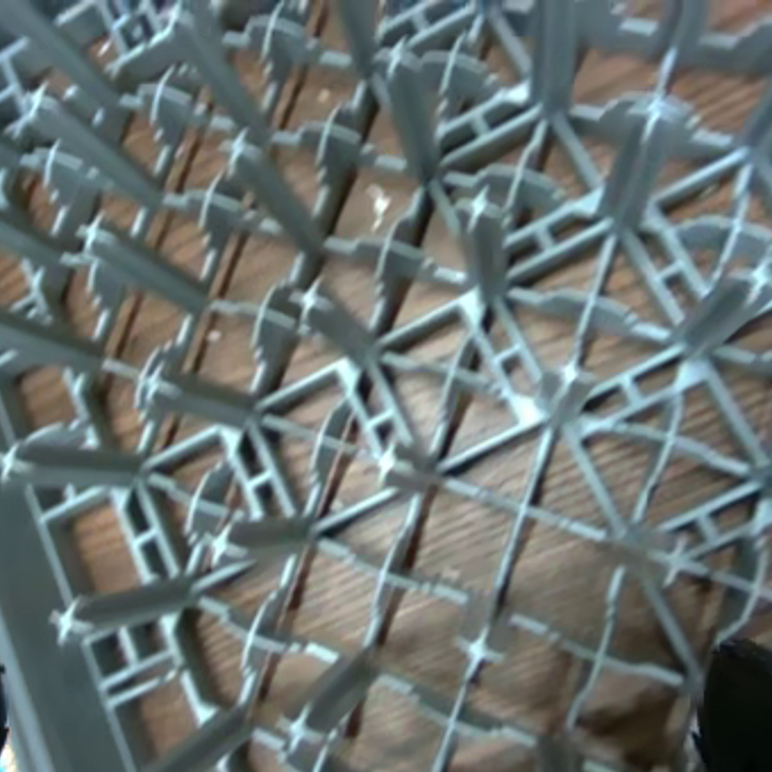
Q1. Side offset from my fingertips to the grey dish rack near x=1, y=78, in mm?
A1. Left: 163 mm.

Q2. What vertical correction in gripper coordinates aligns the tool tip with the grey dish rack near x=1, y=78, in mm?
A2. Up: 68 mm.

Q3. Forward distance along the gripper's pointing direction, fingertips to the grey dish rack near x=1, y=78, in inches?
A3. Roughly 11.7 in.

